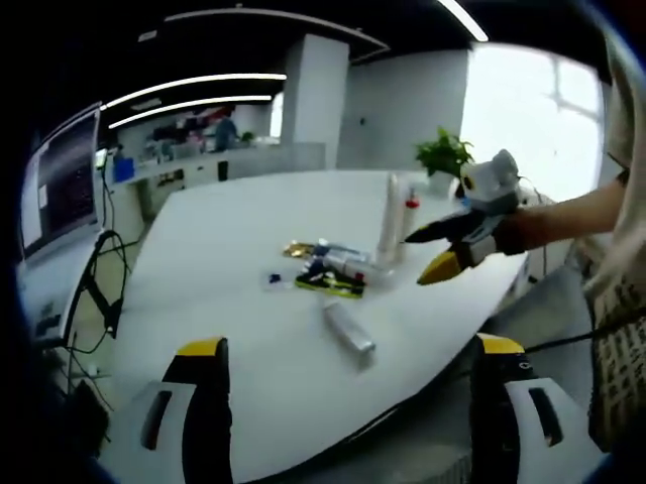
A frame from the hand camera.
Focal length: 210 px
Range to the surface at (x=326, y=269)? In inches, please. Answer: Somewhere near 15.5in.
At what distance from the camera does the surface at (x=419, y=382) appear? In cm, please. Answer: Approximately 21.2cm.
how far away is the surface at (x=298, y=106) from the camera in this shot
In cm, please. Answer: 223.8cm from the camera.
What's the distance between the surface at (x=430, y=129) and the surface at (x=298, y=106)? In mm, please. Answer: I get 1709mm.
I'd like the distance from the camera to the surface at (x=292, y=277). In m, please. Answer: Approximately 0.371m.
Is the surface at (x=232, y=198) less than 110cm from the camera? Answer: Yes
